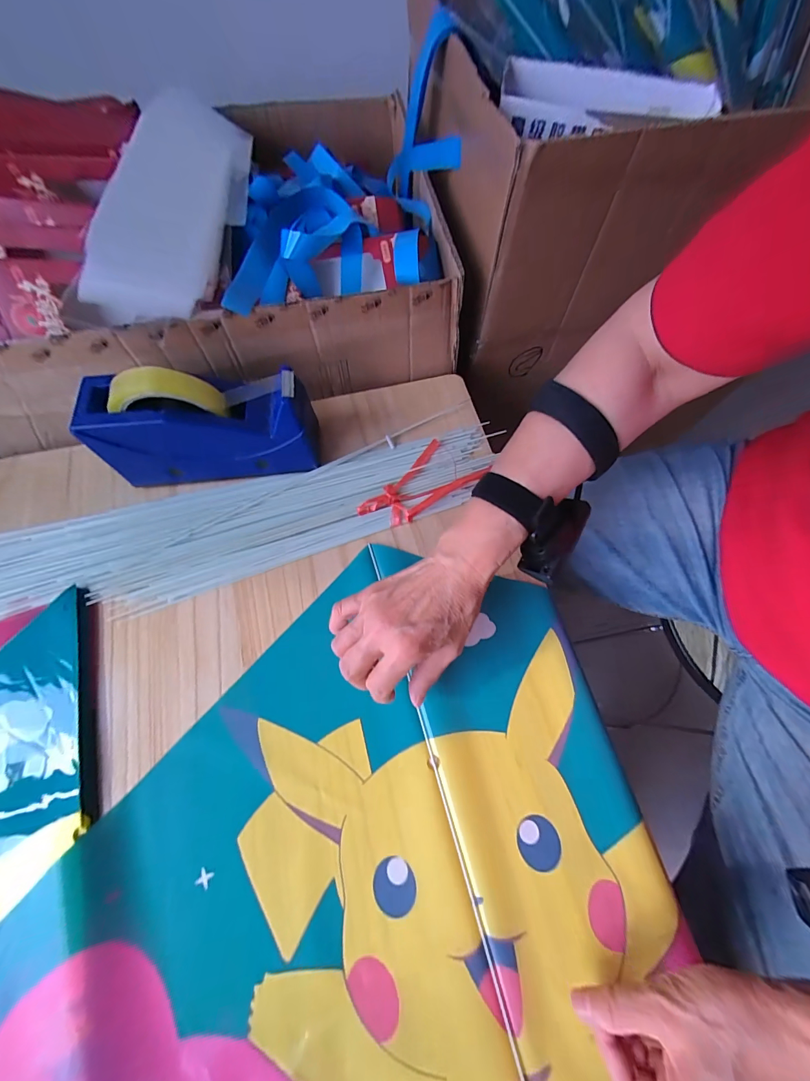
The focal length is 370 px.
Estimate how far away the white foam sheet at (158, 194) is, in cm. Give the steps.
Edges: (192, 94), (89, 327)
True size ~ 27.5 cm
Size in pixels = sqrt((192 - 89)**2 + (327 - 94)**2) = 255 px
Distance from the camera = focal length * true size / size in pixels = 370 * 27.5 / 255 = 39.9 cm
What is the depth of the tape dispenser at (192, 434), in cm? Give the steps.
Edges: (72, 434), (318, 424)
True size ~ 24.5 cm
Size in pixels = sqrt((318 - 72)**2 + (434 - 424)**2) = 246 px
Distance from the camera = focal length * true size / size in pixels = 370 * 24.5 / 246 = 36.8 cm
